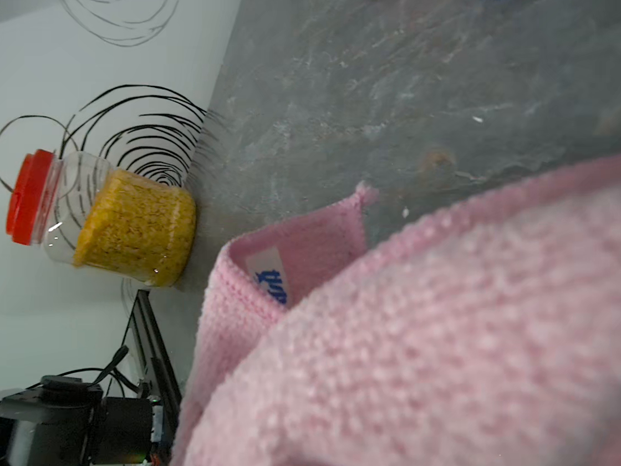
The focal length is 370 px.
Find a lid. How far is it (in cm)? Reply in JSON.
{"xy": [37, 163], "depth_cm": 42.1}
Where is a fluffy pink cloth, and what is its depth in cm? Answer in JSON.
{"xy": [503, 383], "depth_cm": 4.6}
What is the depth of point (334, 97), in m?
0.288
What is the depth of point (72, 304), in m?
0.655
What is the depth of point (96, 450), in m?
0.372
